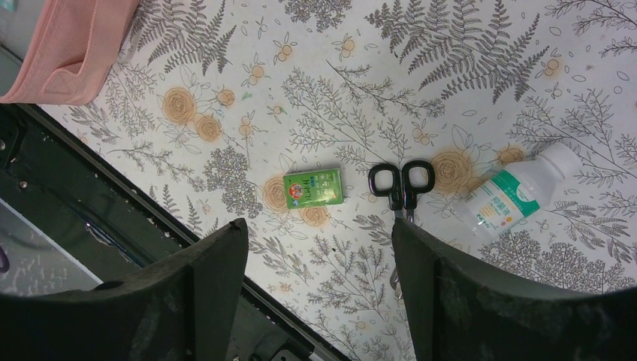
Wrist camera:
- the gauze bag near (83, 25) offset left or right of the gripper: left: 21.9 centimetres
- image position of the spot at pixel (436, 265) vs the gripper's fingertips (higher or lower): lower
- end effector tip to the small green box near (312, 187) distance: 17.6 centimetres
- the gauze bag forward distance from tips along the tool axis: 21.9 centimetres
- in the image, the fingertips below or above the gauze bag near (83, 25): below
